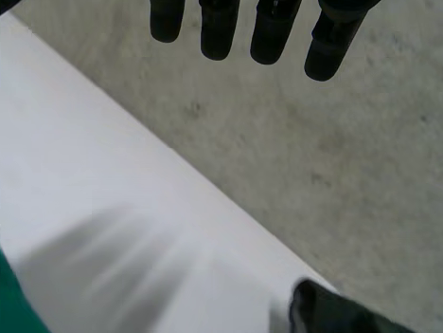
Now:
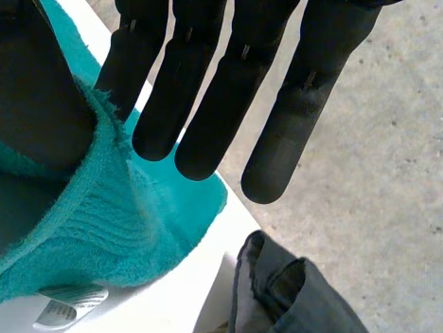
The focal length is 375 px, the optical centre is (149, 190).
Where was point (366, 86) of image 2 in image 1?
[382, 86]
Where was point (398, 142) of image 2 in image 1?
[434, 138]
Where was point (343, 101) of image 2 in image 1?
[360, 108]
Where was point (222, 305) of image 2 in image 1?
out of view
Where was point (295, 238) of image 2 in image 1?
[342, 264]
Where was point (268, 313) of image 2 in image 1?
out of view
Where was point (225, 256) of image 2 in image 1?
[272, 308]
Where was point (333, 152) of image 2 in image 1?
[363, 162]
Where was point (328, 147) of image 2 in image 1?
[356, 158]
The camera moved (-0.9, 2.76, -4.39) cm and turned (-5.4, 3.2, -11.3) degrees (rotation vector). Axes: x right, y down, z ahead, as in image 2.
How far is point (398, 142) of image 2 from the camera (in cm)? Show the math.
Same point in image 1: (434, 138)
Lens distortion: too large to triangulate
Depth: about 52.9 cm
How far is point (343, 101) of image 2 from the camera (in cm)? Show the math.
Same point in image 1: (360, 108)
Lens distortion: small
Corrected for the turn = (360, 108) rotated by (5.4, -3.2, 11.3) degrees = (352, 114)
Disparity in y = 114 - 101 = 13 px
Pixels from centre = 114 - 190 = -76 px
Depth = (focal length * move down - pixels from centre * move ahead) / disparity = (375 * 2.76 - (-76) * (-4.39)) / 13 = (1035 - 333.64) / 13 = 701.36 / 13 = 54.0 cm
